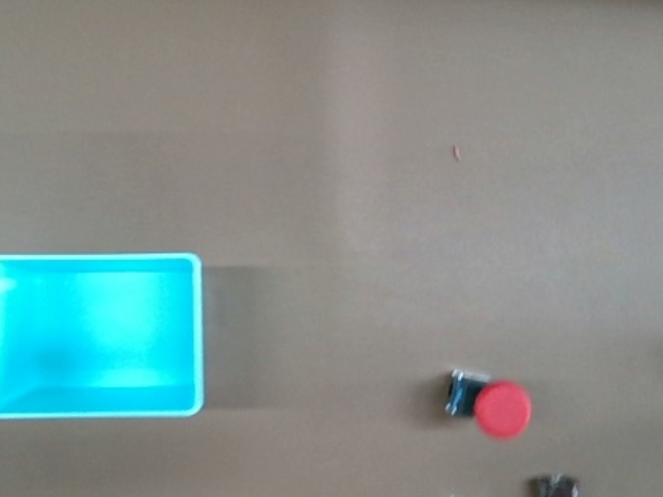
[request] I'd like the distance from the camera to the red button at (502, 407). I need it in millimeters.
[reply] approx. 417 millimeters
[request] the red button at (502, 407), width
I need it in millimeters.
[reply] approx. 37 millimeters
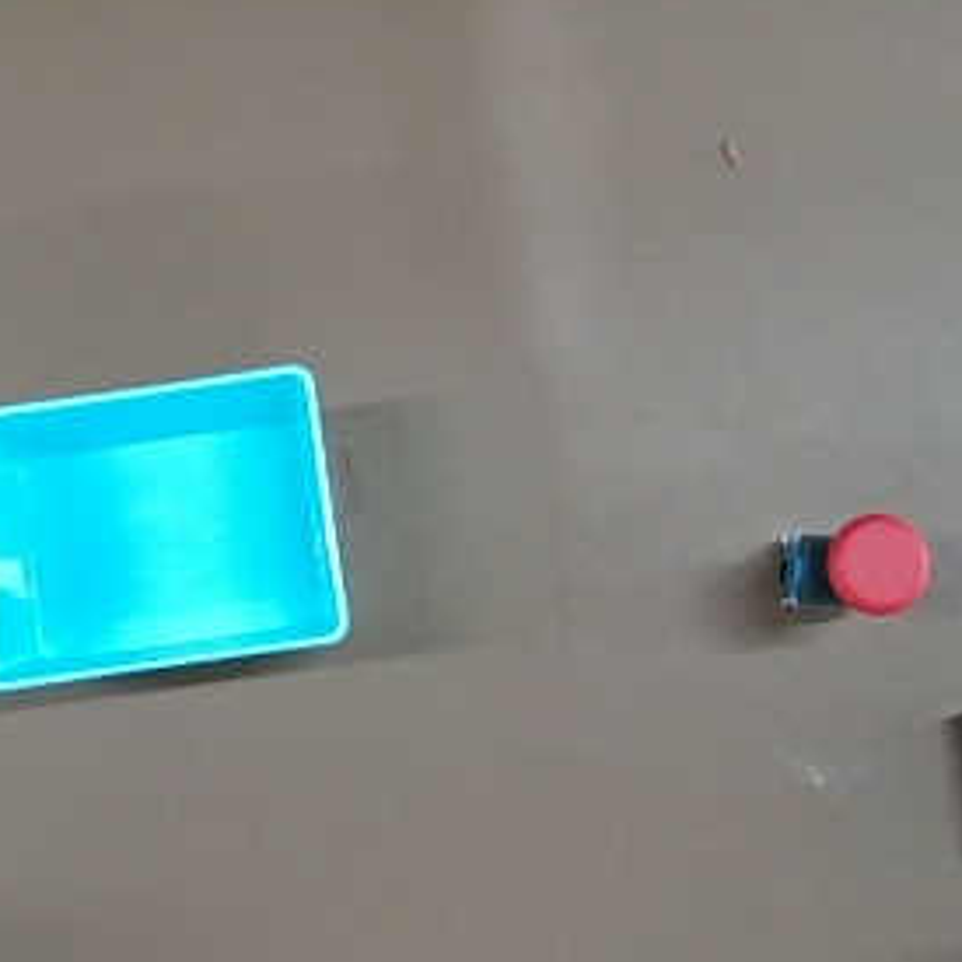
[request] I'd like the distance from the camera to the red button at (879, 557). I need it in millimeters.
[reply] approx. 510 millimeters
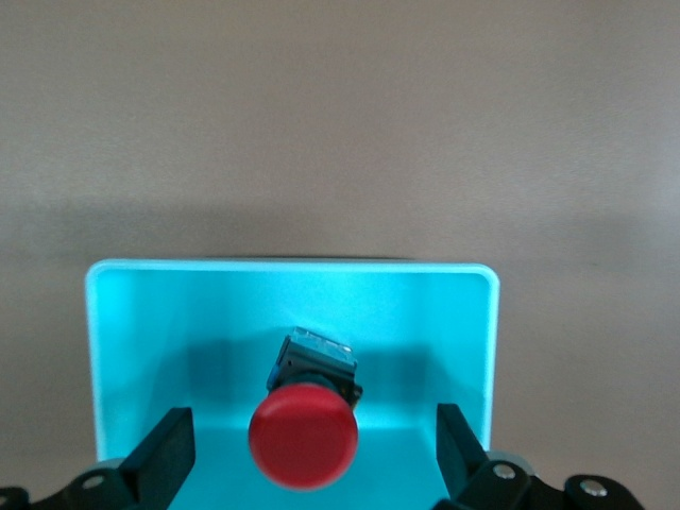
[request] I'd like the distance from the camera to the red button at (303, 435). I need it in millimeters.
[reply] approx. 139 millimeters
